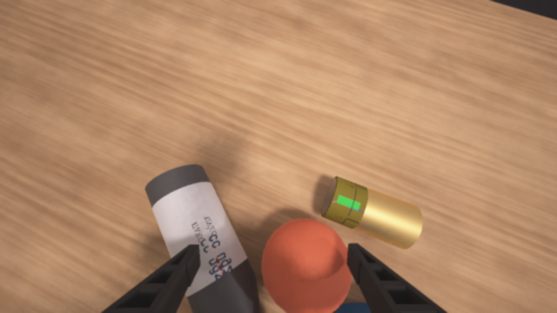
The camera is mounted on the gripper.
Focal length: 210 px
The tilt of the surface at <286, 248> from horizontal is 39°.
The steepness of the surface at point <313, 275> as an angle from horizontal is 2°.
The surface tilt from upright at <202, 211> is 55°.
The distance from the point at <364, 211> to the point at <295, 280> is 2.6 inches.
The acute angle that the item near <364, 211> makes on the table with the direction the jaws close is 22°.
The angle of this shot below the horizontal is 72°.
